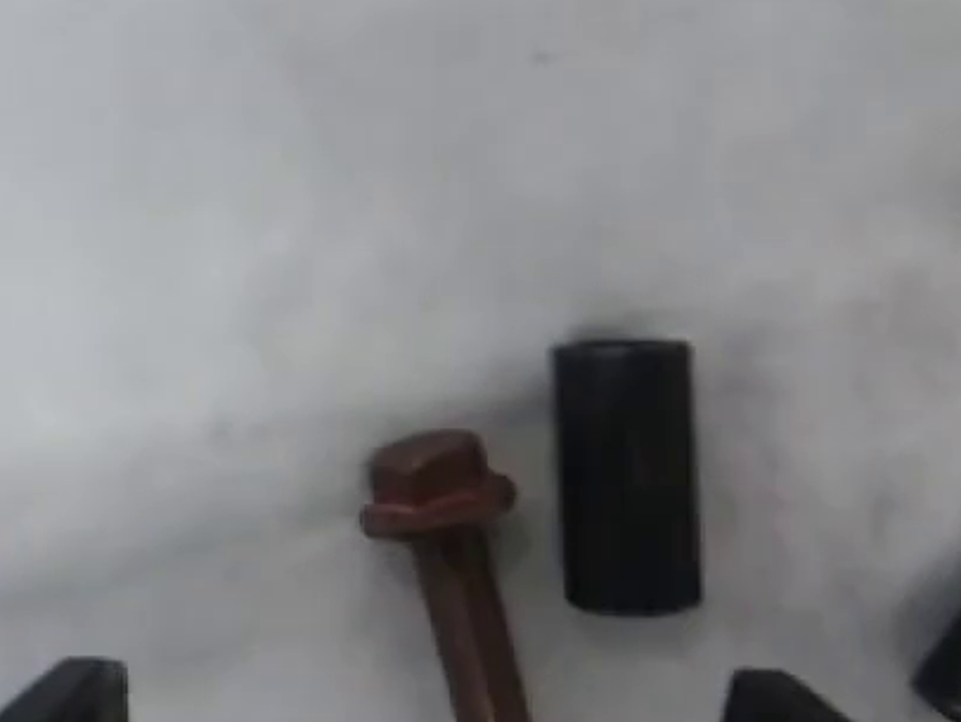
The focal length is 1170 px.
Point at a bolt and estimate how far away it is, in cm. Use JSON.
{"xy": [488, 711], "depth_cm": 15.0}
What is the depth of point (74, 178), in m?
0.14
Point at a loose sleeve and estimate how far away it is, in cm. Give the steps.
Position in the image: (626, 474)
Edges: (621, 340), (633, 617)
Apparent size = √((633 − 621)² + (617 − 340)²) = 277 px
Actual size ≈ 3.5 cm
Depth = focal length × actual size ÷ apparent size = 1170 × 3.5 ÷ 277 = 14.8 cm
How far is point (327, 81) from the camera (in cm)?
14.7
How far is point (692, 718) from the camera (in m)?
0.16
